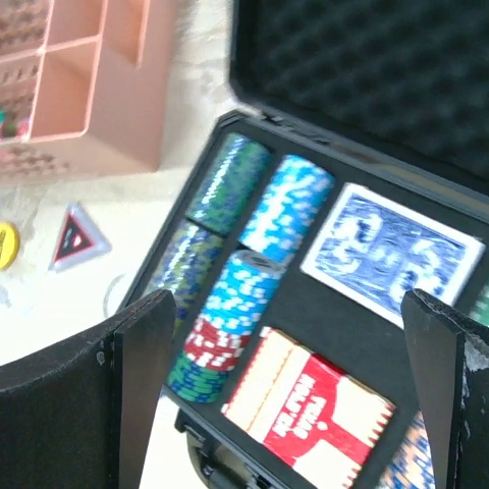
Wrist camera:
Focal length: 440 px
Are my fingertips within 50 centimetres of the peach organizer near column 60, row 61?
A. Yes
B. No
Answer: A. Yes
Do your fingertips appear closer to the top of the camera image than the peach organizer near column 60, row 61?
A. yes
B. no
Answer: B. no
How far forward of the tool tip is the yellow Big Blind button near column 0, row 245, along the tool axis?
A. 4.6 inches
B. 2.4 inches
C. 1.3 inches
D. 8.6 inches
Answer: D. 8.6 inches
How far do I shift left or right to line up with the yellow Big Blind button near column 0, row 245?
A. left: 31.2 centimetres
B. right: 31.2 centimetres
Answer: A. left: 31.2 centimetres
